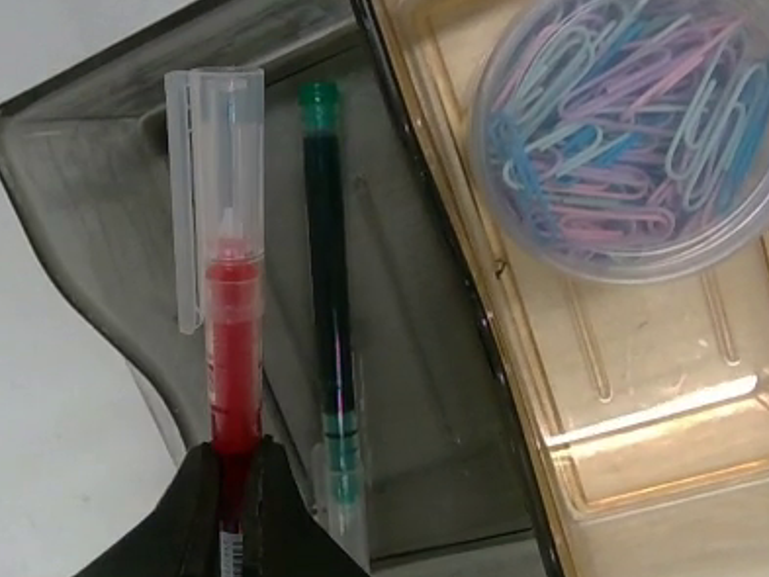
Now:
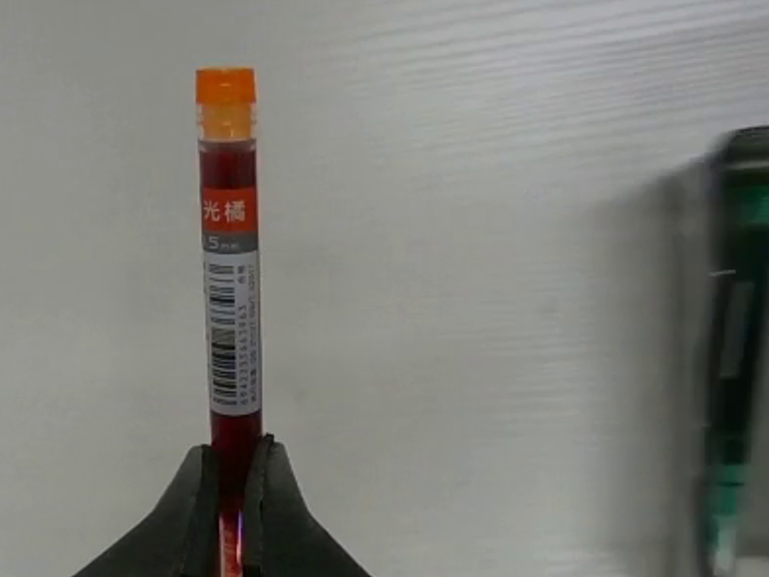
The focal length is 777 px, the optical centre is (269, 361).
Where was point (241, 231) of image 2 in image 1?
moved
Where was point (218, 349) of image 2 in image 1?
moved
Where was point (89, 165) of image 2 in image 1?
out of view
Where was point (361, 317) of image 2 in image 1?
out of view
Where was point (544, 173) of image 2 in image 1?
hidden
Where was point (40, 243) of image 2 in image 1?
out of view
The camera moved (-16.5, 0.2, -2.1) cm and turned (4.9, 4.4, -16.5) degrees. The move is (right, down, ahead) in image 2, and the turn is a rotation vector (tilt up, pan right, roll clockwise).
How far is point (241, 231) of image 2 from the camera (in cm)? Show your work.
Same point in image 1: it moved, so can't triangulate
Estimated depth ≈ 12.2 cm
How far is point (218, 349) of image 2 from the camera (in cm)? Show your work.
Same point in image 1: it moved, so can't triangulate
Estimated depth ≈ 13.1 cm
